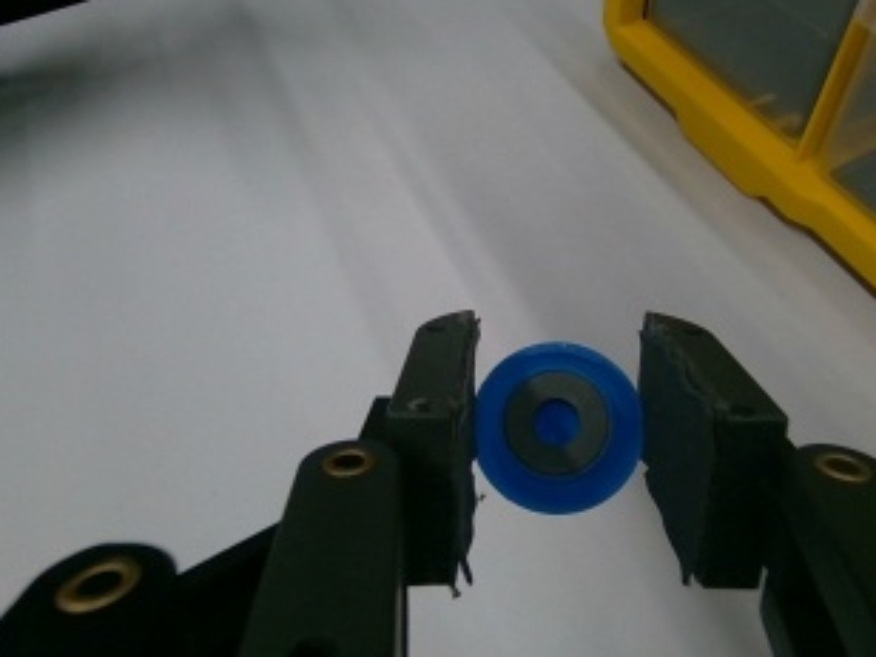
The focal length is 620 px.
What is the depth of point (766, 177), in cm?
25.7
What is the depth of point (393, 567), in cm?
5.2
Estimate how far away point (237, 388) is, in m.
0.240
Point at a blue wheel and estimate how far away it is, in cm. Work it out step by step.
Position in the image: (558, 402)
Edges: (558, 342), (558, 513)
Size in pixels = 513 - 342 = 171 px
Actual size ~ 2.4 cm
Depth = focal length * actual size / size in pixels = 620 * 2.4 / 171 = 8.7 cm
